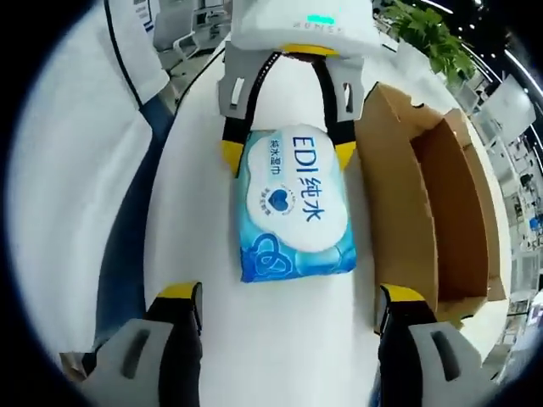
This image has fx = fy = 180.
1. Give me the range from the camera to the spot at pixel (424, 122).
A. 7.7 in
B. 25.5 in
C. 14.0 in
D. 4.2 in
A
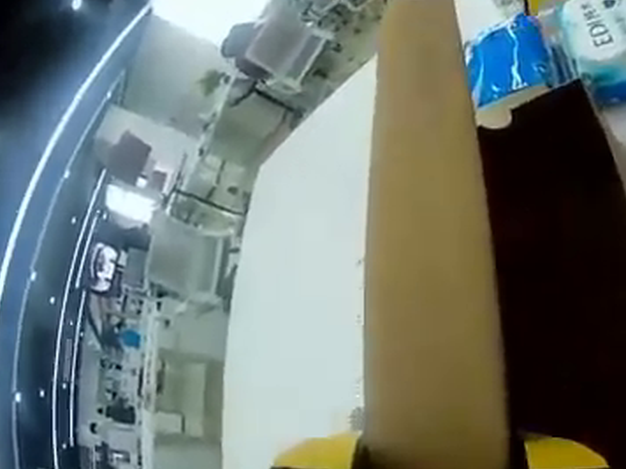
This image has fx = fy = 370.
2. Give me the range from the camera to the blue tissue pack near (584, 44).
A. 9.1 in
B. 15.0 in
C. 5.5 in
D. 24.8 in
A
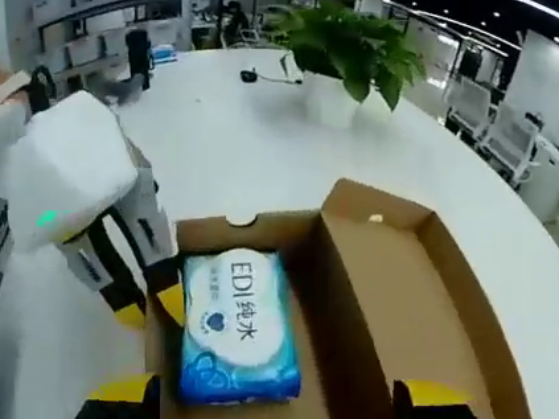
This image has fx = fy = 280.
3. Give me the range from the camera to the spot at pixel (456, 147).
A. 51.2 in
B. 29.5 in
B
